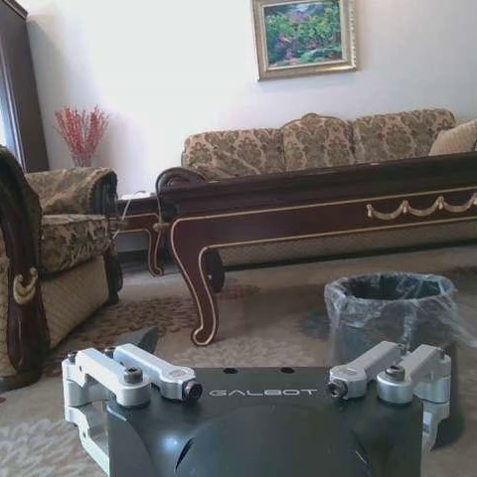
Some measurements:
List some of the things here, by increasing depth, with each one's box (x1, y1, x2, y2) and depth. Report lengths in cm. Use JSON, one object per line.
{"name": "beige cushion", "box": [41, 215, 110, 275], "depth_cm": 128.5}
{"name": "beige cushion", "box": [191, 163, 237, 181], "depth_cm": 241.2}
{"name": "wooden side table", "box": [117, 194, 166, 276], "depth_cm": 243.8}
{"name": "beige cushion", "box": [352, 108, 456, 163], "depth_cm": 285.5}
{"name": "beige cushion", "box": [182, 129, 285, 177], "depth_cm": 288.6}
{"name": "beige cushion", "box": [281, 113, 354, 171], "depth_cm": 290.1}
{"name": "framed painting", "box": [251, 0, 357, 80], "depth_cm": 309.4}

